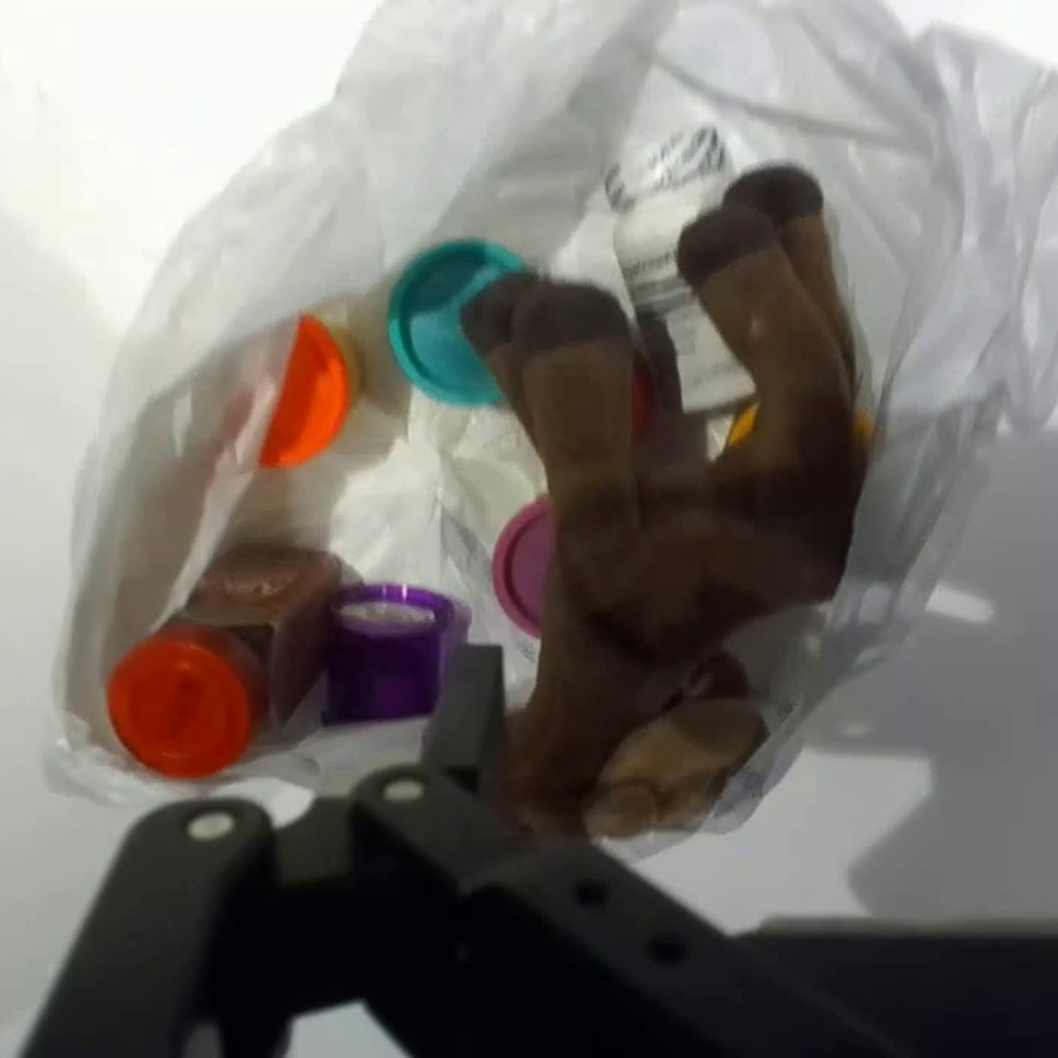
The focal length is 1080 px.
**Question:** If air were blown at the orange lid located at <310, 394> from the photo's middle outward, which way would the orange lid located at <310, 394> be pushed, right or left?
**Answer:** left

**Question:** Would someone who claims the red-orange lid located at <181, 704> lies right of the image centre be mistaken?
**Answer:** yes

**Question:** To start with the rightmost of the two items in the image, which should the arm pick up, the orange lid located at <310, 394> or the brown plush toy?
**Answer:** the brown plush toy

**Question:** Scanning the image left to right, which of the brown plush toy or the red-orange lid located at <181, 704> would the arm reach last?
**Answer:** the brown plush toy

